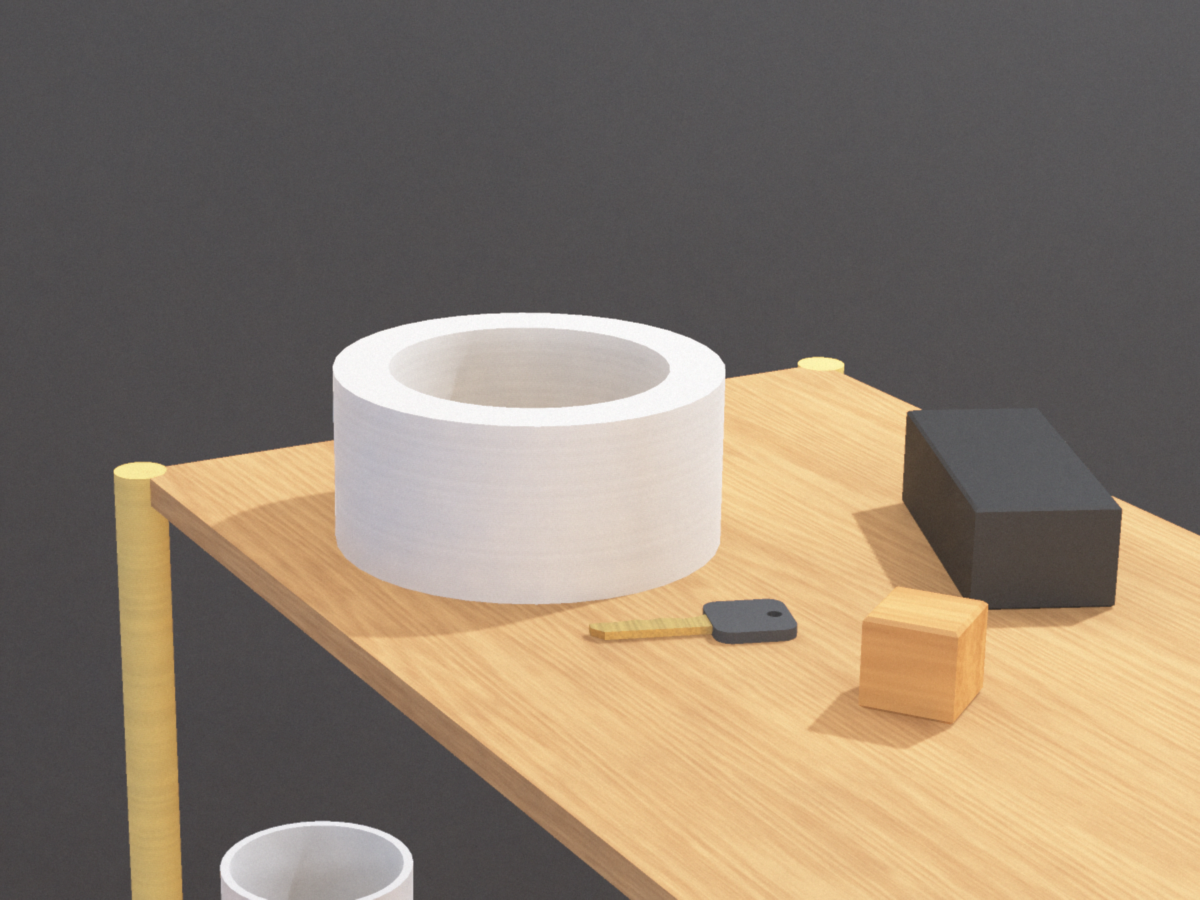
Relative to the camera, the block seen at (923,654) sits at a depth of 64 cm.
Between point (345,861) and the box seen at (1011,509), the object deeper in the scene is point (345,861).
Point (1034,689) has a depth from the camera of 66 cm.
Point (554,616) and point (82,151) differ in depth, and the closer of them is point (554,616).
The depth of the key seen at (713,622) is 69 cm.
